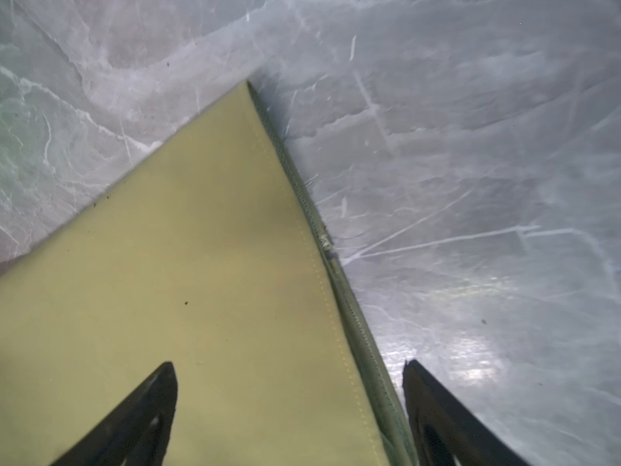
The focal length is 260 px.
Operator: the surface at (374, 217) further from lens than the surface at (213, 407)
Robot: No
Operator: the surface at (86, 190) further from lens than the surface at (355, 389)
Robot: Yes
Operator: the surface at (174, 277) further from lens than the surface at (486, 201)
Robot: Yes
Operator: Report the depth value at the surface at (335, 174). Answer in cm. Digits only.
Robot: 15.6
